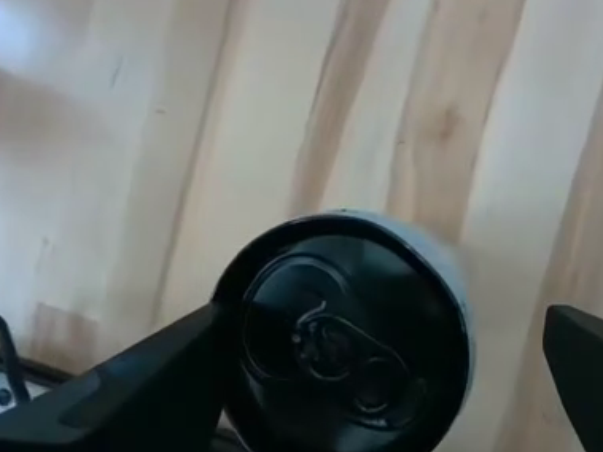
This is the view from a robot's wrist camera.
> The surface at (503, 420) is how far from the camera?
24.0 cm.
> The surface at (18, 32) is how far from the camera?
29.3 cm.
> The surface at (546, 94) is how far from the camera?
23.1 cm.
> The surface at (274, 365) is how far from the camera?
11.1 cm.
